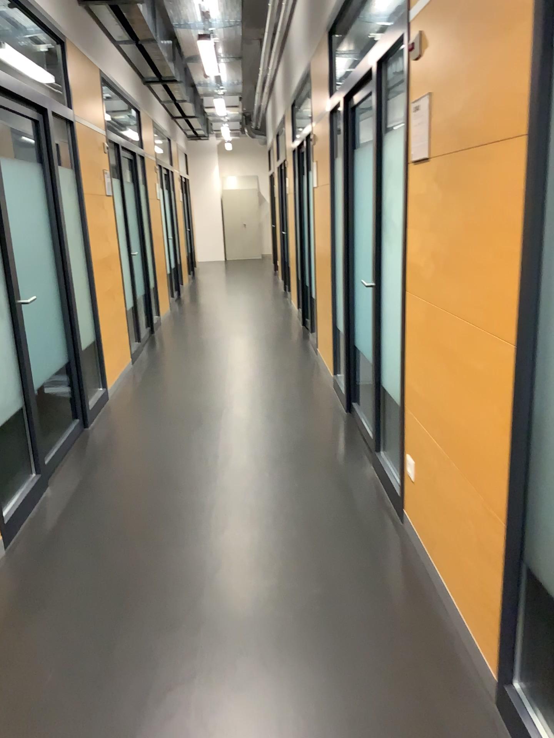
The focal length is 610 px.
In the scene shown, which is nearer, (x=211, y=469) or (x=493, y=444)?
(x=493, y=444)

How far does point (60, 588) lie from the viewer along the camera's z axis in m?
2.43

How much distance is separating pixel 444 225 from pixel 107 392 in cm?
350

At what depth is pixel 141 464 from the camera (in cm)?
360

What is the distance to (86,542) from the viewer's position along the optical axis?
2.77 m

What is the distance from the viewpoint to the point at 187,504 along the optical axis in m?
3.09

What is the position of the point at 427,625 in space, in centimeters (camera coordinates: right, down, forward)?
(53, 92, 213)

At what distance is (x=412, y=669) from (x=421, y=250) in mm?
1435

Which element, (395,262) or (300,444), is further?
(300,444)

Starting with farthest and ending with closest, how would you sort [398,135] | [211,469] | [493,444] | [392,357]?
1. [211,469]
2. [392,357]
3. [398,135]
4. [493,444]

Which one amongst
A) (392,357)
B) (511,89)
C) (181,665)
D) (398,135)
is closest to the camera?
(511,89)

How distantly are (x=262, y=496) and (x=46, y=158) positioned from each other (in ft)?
8.38

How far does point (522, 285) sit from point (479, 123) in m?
0.51

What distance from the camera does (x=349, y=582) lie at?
2398mm

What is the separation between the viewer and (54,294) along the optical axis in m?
3.84

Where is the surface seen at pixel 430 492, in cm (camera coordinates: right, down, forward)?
(59, 50, 233)

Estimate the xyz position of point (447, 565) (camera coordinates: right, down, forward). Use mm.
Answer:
(587, 700, 2098)

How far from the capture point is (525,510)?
154 centimetres

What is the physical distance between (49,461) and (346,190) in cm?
244

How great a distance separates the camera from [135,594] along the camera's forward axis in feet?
7.77

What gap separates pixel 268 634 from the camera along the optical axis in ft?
6.98

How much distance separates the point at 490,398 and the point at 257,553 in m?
1.36

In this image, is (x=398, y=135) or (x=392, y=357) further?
(x=392, y=357)
